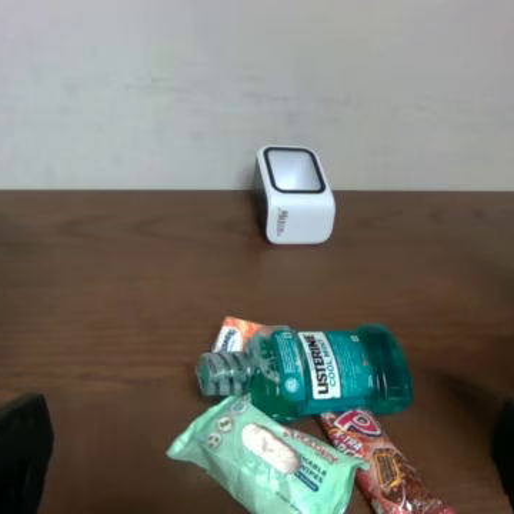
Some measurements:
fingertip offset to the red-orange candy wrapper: 0.087m to the right, 0.217m down, 0.153m forward.
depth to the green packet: 0.310m.
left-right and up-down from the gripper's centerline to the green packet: 0.008m to the right, 0.192m down.
